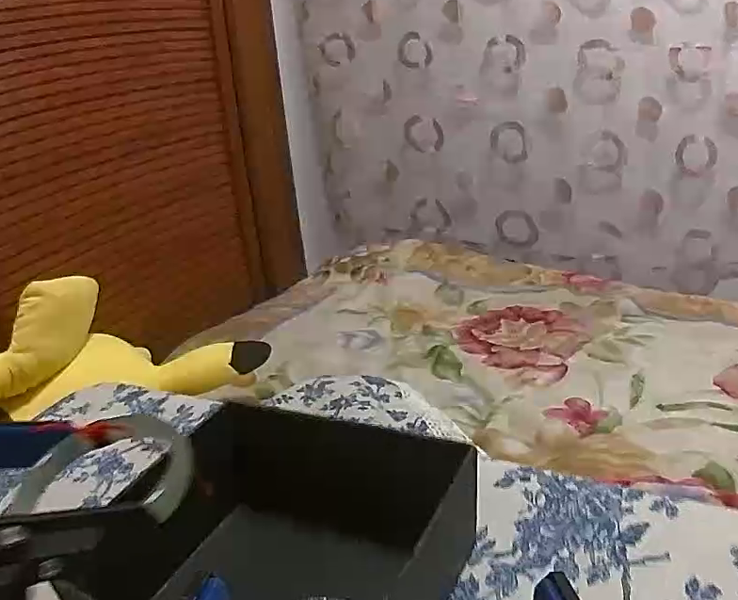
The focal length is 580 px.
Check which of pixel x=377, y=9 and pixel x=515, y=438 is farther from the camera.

Pixel x=377, y=9

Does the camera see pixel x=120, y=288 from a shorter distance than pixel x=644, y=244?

Yes

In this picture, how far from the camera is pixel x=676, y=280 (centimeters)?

185.0 cm

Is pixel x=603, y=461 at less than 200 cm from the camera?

Yes

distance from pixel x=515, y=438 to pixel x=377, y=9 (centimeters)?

181.2 cm

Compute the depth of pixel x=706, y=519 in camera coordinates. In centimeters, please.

22.6 cm

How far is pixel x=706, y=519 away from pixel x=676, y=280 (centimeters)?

187.3 cm

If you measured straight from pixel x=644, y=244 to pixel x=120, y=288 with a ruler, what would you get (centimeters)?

165.3 cm

